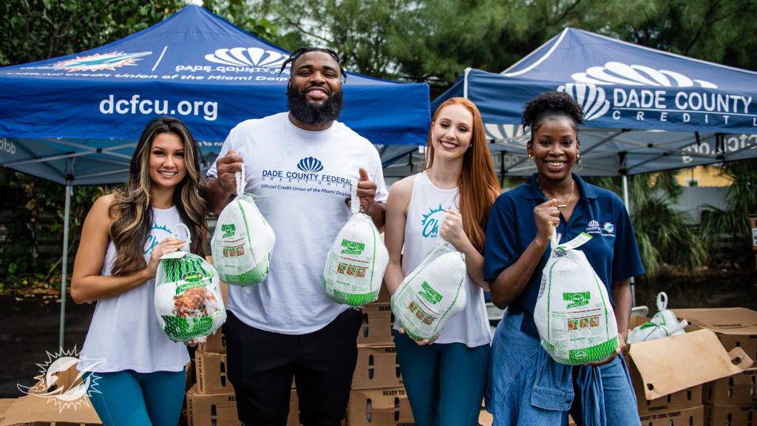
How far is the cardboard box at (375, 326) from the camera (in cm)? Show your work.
Edge pixels: (375, 302), (375, 345)
Real size ~ 28.3 cm
Size in the image = 345 - 302 = 43 px
Focal length ~ 480 px
Distance = focal length * real size / size in the image = 480 * 28.3 / 43 = 315.9 cm
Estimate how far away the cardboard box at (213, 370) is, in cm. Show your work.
Edge pixels: (214, 352), (214, 394)
Real size ~ 26.5 cm
Size in the image = 394 - 352 = 42 px
Distance = focal length * real size / size in the image = 480 * 26.5 / 42 = 302.9 cm
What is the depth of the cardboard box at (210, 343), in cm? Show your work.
Edge pixels: (197, 349), (225, 349)
Real size ~ 18.3 cm
Size in the image = 225 - 197 = 28 px
Distance = focal length * real size / size in the image = 480 * 18.3 / 28 = 313.7 cm
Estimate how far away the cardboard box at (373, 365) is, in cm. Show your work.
Edge pixels: (351, 383), (402, 383)
Real size ~ 32.9 cm
Size in the image = 402 - 351 = 51 px
Distance = focal length * real size / size in the image = 480 * 32.9 / 51 = 309.6 cm
